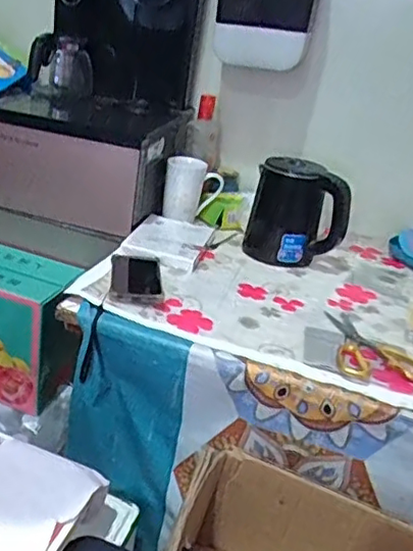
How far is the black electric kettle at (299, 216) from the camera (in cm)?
109.9
